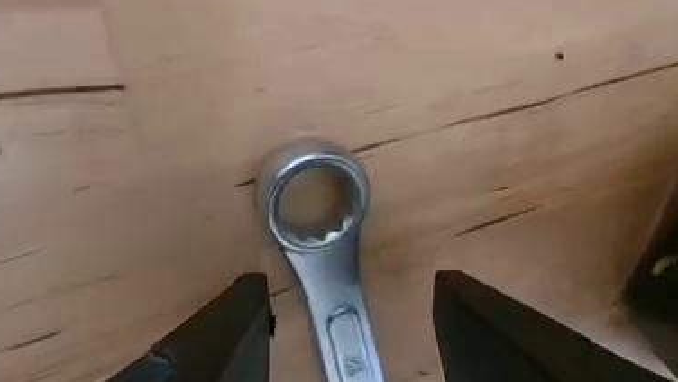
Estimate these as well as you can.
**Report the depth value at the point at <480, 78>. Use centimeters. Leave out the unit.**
10.5

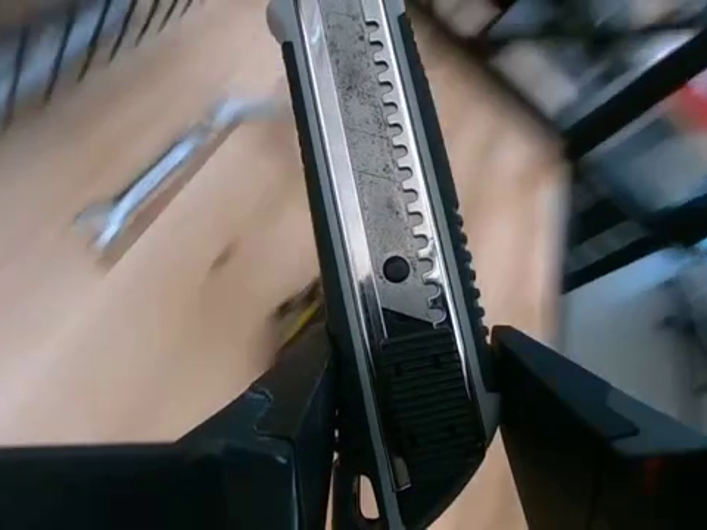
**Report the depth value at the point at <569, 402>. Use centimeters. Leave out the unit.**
7.1

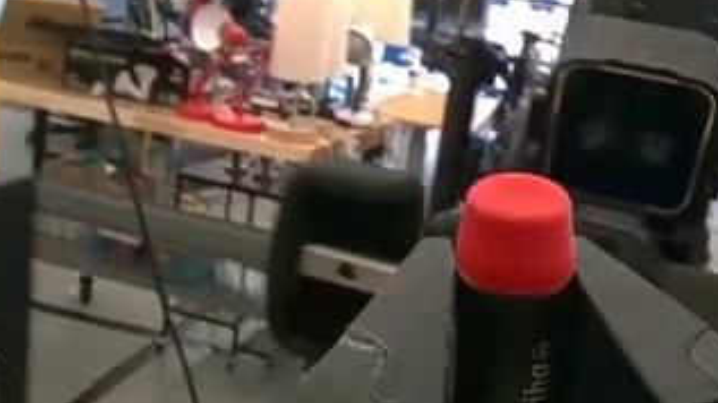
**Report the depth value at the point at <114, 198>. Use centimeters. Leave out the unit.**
245.4

